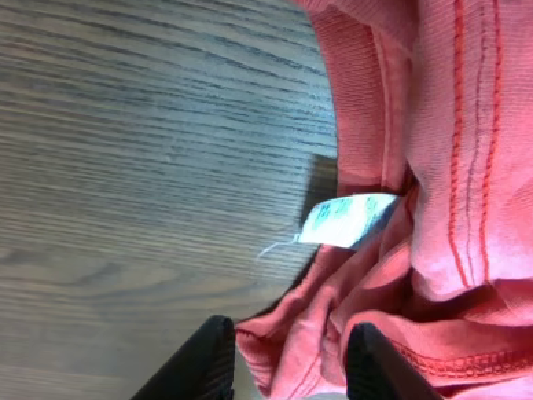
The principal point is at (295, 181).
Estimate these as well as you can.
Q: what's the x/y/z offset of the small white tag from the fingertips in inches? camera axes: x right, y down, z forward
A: (0.7, -0.8, 2.4)
